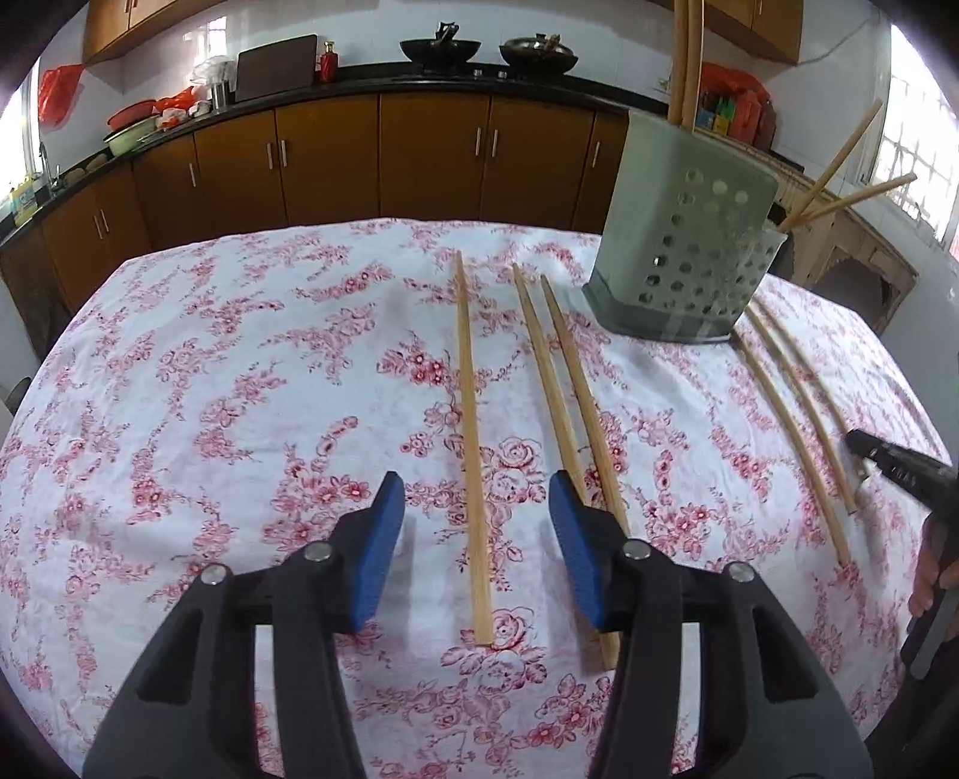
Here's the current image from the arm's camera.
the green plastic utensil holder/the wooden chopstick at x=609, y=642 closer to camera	The wooden chopstick
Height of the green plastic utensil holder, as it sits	13.7 cm
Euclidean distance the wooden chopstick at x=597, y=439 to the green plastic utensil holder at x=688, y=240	13.3 cm
